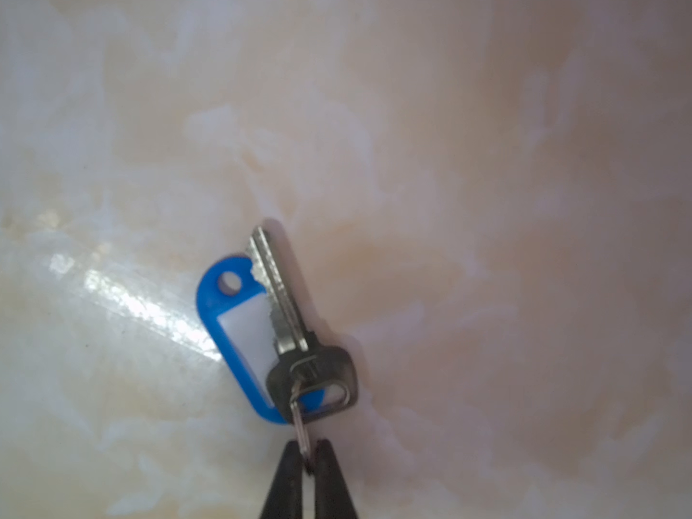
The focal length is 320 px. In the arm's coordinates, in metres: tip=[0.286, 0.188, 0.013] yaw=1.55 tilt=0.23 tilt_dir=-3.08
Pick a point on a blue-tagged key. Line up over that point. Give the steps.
Blue-tagged key: pixel (282, 305)
Where the gripper would land: (303, 446)
Offset right in the image ≈ -0.006 m
Offset up in the image ≈ 0.044 m
Image right, in the arm's axes = (cos(yaw), sin(yaw)) = (cos(1.55), sin(1.55)) = (0.021, 1.000)
Image up, in the arm's axes = (-sin(yaw), cos(yaw)) = (-1.000, 0.021)
Move = offset right × image right + offset up × image up = -0.006 × (0.021, 1.000) + 0.044 × (-1.000, 0.021) = (-0.044, -0.005) m
New position = tip + move = (0.286, 0.188) + (-0.044, -0.005) = (0.242, 0.183) m
Distance to move = √((-0.044)² + (-0.005)²) = 0.044 m
Lined up to begin with (within 0.02 m)? 0.044 ≥ 0.02, so no
